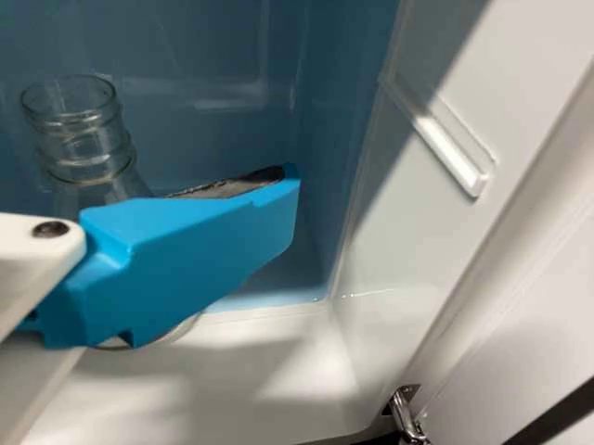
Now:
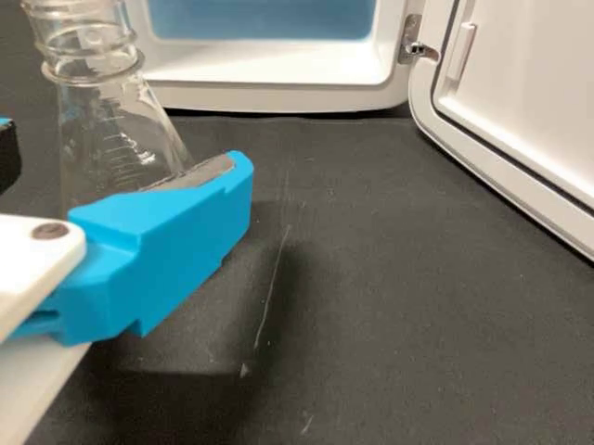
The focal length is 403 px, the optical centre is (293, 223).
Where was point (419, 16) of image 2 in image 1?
[415, 387]
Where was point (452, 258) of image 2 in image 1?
out of view
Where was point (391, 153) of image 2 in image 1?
out of view
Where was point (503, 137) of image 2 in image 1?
out of view
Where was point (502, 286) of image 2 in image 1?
out of view
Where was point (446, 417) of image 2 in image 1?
out of view
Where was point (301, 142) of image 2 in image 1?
out of view
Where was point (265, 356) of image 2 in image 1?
out of view
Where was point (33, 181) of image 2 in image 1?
out of view
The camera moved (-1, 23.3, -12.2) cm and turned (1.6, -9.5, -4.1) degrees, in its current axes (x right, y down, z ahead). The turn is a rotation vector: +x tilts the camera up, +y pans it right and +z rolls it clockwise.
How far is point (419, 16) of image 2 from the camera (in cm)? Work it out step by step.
In image 1: (415, 387)
Lens distortion: small
With the camera's turn undone = (415, 387) rotated by (-1.6, 9.5, 4.1) degrees = (481, 423)
Disparity in y = 423 - 16 = 407 px
Pixels from centre = 423 - 223 = 200 px
Depth = (focal length * move down - pixels from centre * move ahead) / disparity = (403 * 23.3 - 200 * (-12.2)) / 407 = (9389.9 - (-2440)) / 407 = 11829.9 / 407 = 29.1 cm
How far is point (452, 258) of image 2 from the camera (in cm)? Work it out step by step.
In image 1: out of view, so can't triangulate
Depth by eye: about 22.6 cm
